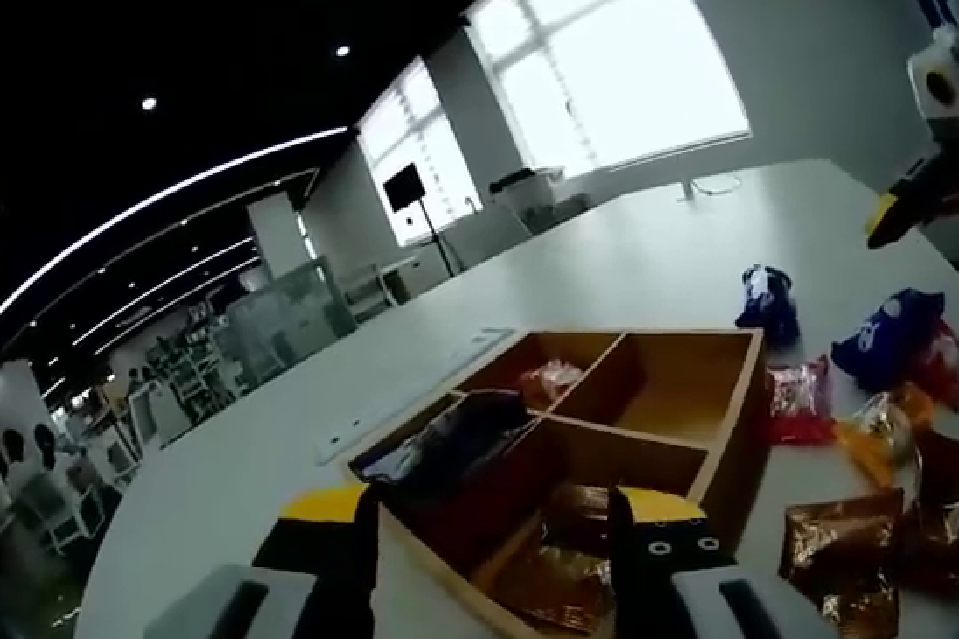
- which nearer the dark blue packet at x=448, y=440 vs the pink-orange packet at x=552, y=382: The dark blue packet.
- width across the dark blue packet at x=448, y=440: 3.2 centimeters.
